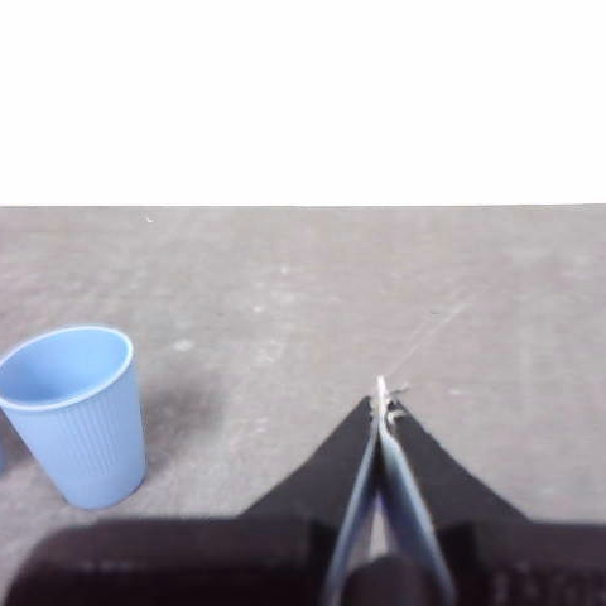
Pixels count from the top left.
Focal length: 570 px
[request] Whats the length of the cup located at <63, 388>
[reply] At full length, the cup located at <63, 388> measures close to 118 mm.
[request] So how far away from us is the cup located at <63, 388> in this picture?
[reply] The cup located at <63, 388> lies at roughly 373 mm from the camera.
